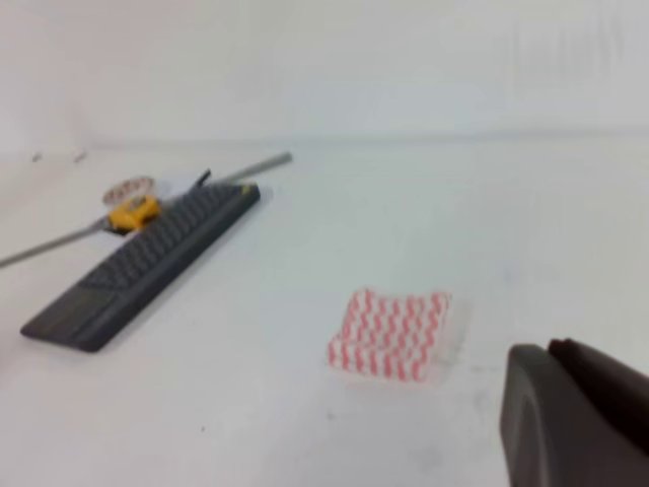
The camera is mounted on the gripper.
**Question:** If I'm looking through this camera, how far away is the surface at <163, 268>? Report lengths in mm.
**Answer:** 756 mm

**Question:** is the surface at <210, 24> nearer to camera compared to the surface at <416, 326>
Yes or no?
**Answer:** No

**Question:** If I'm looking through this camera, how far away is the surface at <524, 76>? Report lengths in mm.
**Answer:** 801 mm

